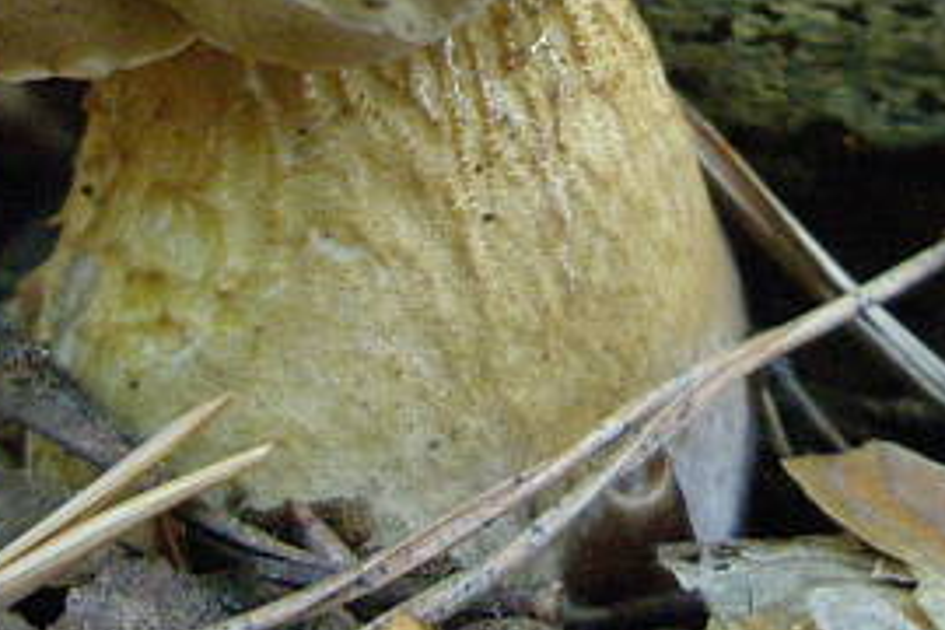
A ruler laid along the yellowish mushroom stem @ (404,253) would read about 3.7 centimetres.
